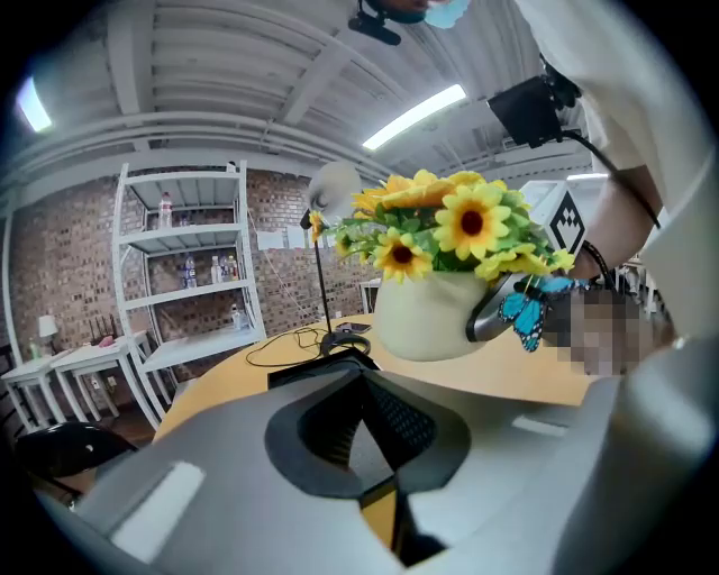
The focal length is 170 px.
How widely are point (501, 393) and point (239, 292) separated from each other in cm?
201.6

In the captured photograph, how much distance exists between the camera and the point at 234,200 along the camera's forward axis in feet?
4.578

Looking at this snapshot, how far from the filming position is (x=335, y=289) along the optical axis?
2412 mm

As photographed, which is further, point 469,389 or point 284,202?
point 284,202

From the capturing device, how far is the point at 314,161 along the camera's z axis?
2.148 metres

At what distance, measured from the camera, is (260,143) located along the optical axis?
1.392 metres

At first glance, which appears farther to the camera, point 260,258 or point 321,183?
point 260,258

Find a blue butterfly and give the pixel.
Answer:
(526, 315)

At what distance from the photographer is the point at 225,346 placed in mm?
993

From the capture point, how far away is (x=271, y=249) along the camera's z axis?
180.8 cm

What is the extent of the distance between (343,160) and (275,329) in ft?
7.925

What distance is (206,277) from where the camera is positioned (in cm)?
134.2

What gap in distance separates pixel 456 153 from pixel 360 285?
10.317 ft

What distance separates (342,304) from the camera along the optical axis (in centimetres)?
248.2

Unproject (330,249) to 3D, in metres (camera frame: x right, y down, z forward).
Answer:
(-0.397, -0.532, 2.366)

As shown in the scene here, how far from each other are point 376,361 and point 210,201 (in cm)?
200.3

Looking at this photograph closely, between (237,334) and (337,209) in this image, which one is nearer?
(337,209)

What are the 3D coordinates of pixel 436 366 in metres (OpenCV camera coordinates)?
(0.187, 0.192, 0.366)
